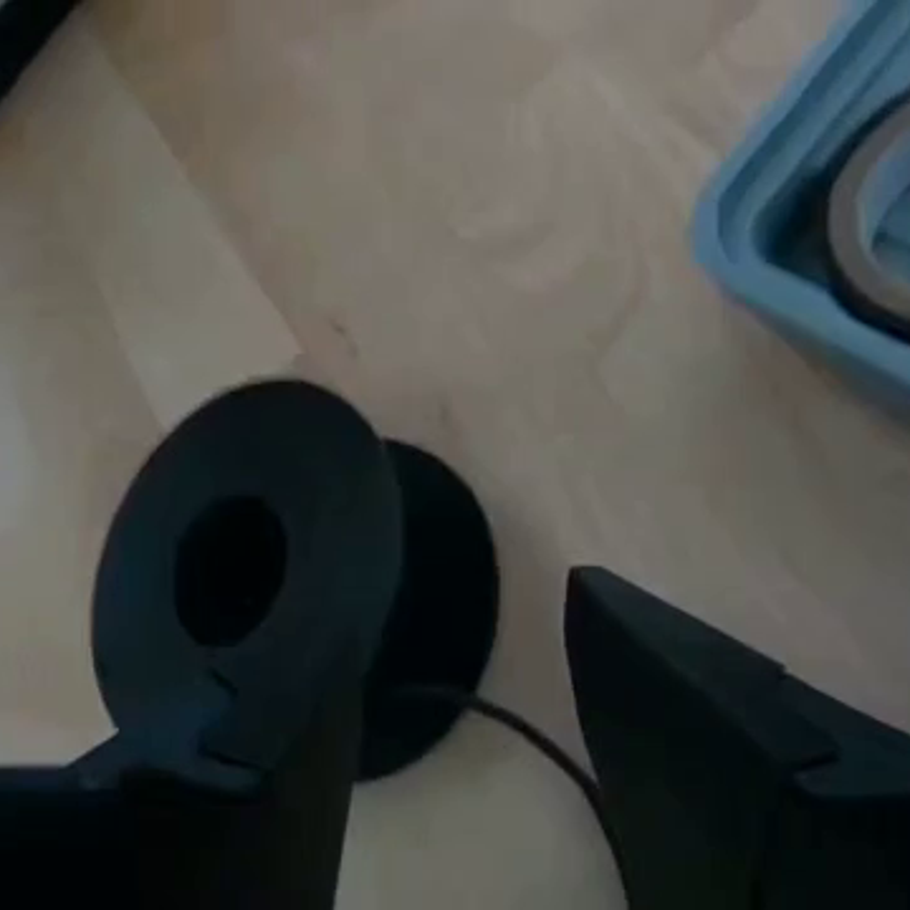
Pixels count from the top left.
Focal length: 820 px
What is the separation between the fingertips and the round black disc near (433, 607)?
approx. 20 millimetres
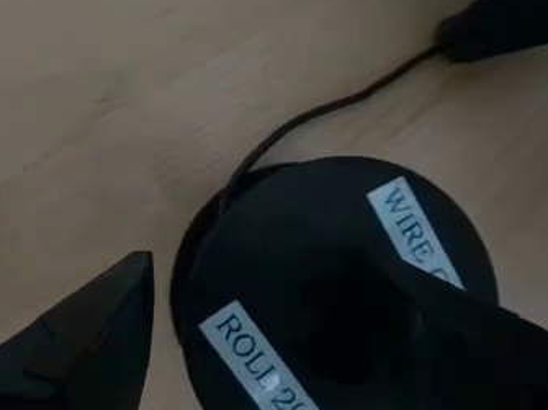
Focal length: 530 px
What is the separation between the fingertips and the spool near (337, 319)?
approx. 18 millimetres
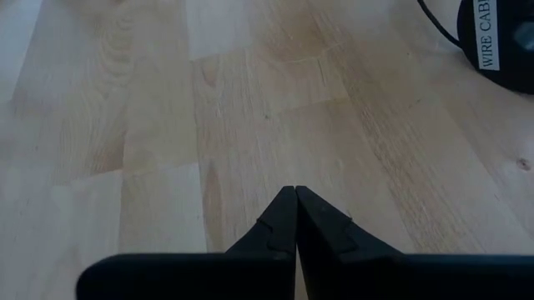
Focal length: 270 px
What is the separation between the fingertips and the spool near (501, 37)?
approx. 125 millimetres
